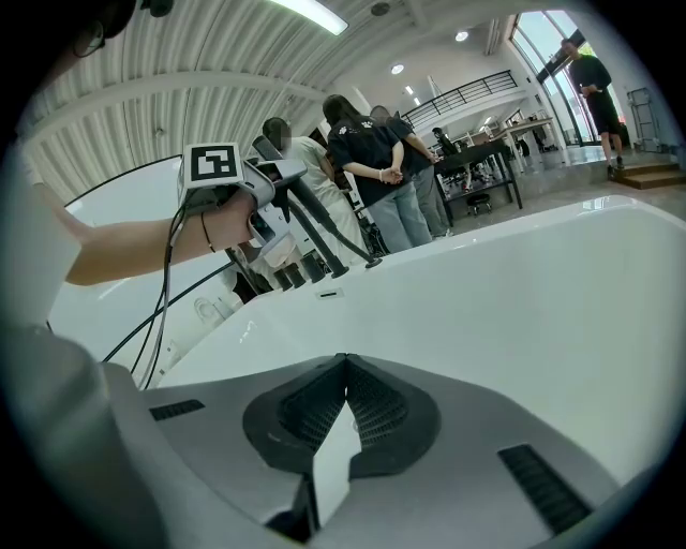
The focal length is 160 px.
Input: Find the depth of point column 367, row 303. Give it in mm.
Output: about 386 mm
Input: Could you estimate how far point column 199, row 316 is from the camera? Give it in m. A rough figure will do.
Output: about 2.55 m
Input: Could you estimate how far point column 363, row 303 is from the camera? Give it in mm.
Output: about 392 mm
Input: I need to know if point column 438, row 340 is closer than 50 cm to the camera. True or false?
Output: true
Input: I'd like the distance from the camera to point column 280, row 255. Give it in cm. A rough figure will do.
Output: about 117 cm
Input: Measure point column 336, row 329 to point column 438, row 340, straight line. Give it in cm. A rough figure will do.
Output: about 29 cm
